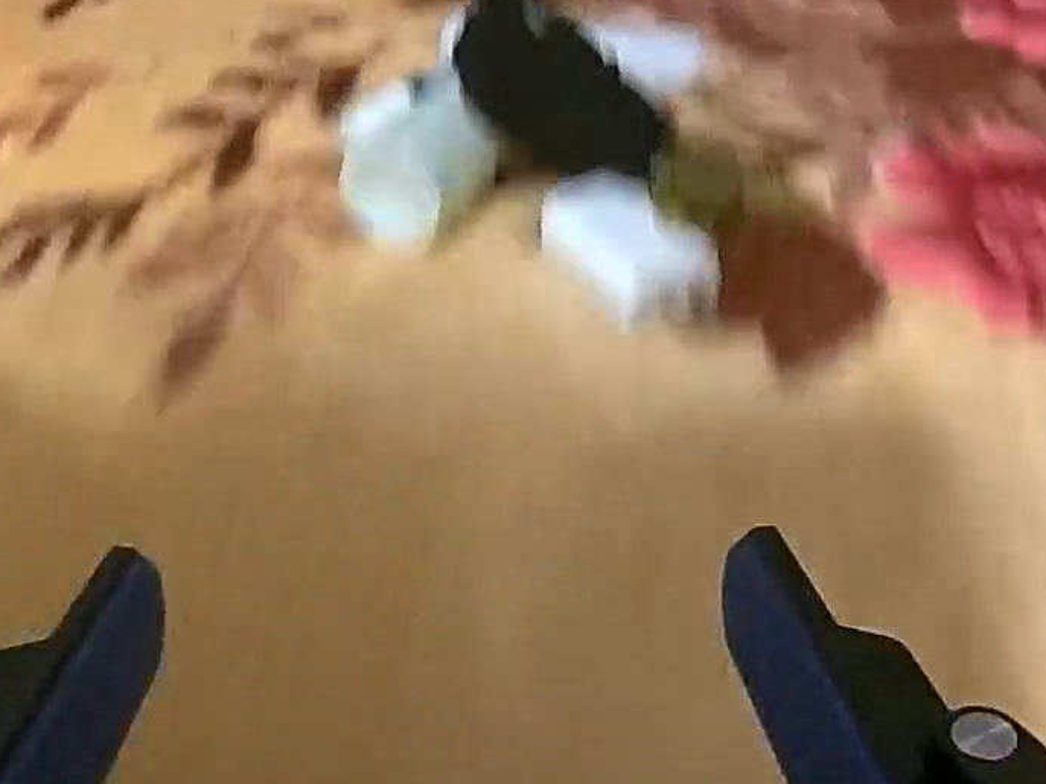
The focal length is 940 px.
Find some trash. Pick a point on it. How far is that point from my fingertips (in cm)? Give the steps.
Where the fingertips would meet: at (453, 576), depth ≈ 12.9 cm
Trash: at (558, 87), depth ≈ 30.7 cm
Ahead = object depth − fingertip depth = 30.7 − 12.9 = 17.8 cm
Right of the fingertips ≈ 3.7 cm
Down from the fingertips ≈ -11.4 cm
Total distance = √(ahead² + right² + down²) = √(17.8² + 3.7² + (-11.4)²) = 21.5 cm
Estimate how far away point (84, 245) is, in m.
0.33
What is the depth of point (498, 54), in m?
0.32
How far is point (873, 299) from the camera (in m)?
0.30
